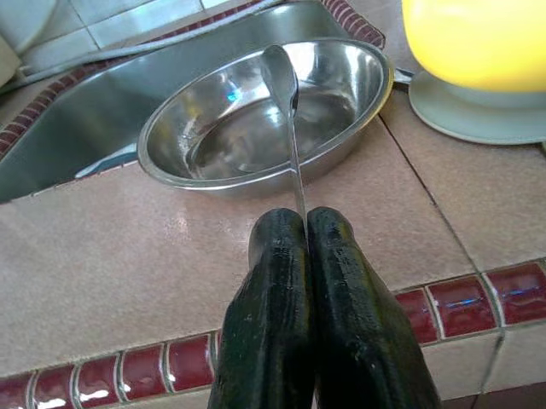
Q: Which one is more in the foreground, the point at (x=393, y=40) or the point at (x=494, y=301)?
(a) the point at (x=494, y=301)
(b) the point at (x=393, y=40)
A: a
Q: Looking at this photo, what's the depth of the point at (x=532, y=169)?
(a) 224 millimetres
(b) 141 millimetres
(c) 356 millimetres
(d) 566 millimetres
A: b
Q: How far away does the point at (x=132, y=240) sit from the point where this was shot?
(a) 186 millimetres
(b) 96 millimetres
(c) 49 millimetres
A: a
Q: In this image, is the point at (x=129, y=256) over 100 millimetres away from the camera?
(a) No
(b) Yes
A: b
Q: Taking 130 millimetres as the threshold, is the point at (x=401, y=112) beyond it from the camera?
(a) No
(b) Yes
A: b
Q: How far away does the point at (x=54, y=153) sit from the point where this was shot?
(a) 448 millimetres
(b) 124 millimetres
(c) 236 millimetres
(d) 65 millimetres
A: a
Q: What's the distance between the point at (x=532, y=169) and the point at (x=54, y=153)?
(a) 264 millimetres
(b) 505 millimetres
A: b
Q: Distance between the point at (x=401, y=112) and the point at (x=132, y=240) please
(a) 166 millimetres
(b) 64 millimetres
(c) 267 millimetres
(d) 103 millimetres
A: a
